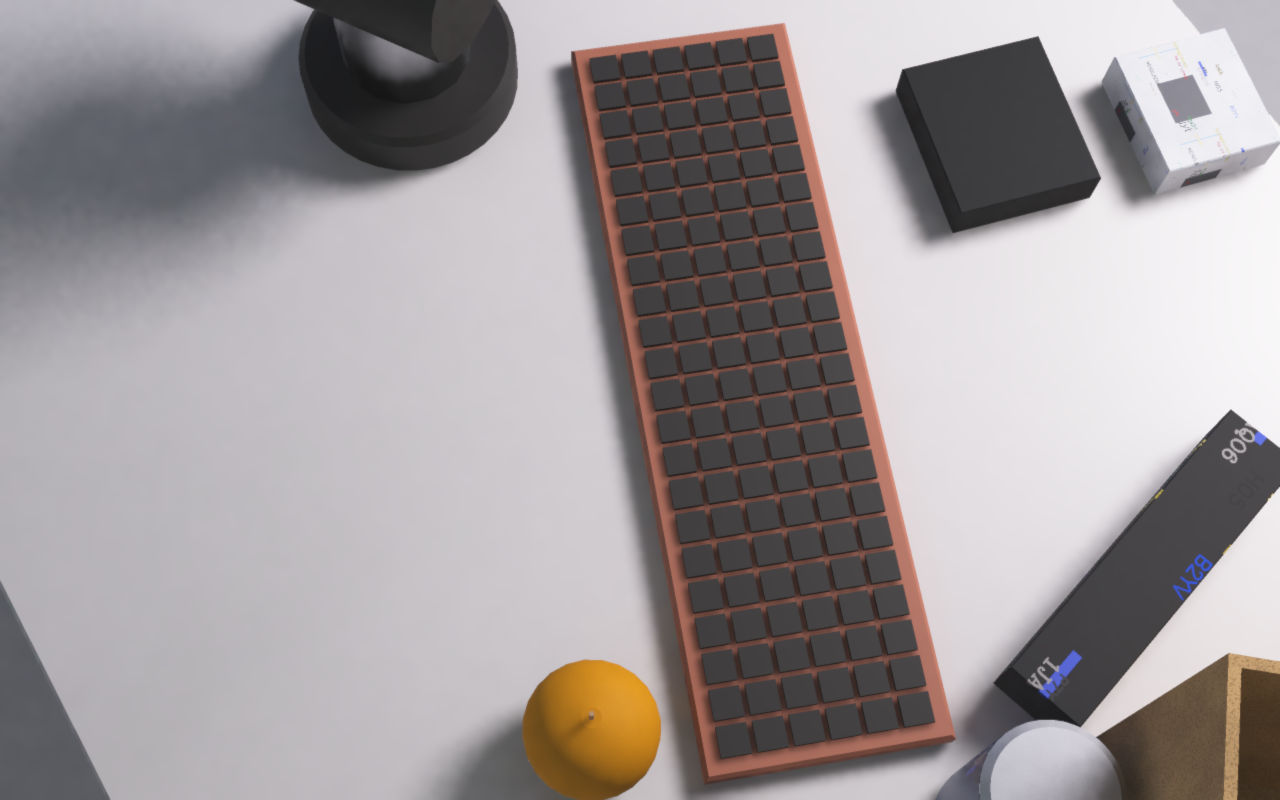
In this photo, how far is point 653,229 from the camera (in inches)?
37.68

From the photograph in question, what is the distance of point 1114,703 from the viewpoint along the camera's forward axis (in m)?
0.880

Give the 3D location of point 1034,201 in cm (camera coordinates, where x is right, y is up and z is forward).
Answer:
(22.7, 11.4, 96.8)

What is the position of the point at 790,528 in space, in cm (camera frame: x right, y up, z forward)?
(8.0, -6.8, 89.5)

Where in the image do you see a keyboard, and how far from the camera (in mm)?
(755, 410), 916 mm

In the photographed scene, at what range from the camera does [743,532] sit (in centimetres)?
89.0

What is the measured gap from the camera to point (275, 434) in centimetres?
92.1

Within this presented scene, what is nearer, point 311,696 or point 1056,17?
point 311,696

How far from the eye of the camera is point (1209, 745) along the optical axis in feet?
2.201

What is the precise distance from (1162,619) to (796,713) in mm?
192

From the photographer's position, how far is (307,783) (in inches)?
33.62

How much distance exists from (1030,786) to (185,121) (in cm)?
60.5

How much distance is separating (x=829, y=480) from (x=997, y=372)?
0.123 metres

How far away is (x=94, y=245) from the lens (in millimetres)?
960

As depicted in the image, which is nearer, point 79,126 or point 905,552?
point 905,552

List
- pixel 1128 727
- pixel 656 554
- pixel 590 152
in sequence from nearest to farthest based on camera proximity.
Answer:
pixel 1128 727, pixel 656 554, pixel 590 152

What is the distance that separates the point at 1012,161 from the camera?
0.966m

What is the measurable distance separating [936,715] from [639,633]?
6.24 inches
